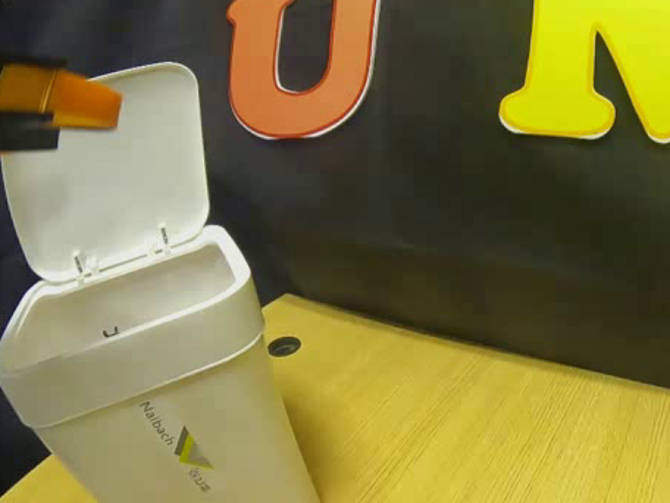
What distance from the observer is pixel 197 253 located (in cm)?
46.3

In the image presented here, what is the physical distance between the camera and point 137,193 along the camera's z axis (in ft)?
1.427

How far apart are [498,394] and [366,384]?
175mm

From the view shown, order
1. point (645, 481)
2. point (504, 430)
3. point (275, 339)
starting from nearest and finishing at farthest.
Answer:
point (645, 481)
point (504, 430)
point (275, 339)

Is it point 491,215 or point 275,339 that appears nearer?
point 491,215

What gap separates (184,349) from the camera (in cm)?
28.9

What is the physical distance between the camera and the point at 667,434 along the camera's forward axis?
402mm

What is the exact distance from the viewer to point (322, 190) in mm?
677

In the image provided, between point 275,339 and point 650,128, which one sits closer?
point 650,128

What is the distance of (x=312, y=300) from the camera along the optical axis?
832mm

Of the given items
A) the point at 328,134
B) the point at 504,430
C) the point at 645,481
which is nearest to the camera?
the point at 645,481

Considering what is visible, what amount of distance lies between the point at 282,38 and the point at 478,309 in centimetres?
54.4

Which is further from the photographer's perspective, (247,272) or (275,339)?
(275,339)

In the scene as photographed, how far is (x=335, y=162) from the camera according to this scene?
0.643 metres

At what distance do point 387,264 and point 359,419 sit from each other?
24.4 cm

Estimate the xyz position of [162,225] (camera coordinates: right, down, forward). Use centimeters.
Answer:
(-17.6, -3.6, 45.5)

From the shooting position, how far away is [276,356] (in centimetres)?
71.2

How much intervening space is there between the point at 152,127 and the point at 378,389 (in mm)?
445

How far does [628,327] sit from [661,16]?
40.5 centimetres

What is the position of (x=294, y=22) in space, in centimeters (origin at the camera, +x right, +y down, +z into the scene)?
(-9.6, -38.5, 63.7)

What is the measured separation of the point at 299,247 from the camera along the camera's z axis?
76.3 centimetres

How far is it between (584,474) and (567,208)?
1.069ft

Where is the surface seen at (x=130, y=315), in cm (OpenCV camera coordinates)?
(-22.0, 5.9, 45.9)
